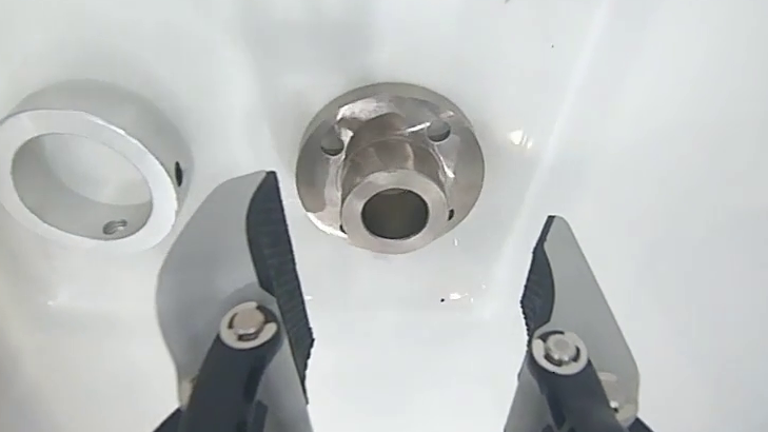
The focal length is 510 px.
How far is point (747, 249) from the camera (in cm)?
20.5
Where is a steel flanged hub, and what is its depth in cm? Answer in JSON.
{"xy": [378, 174], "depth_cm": 13.1}
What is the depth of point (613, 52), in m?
0.141
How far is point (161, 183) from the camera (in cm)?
13.5
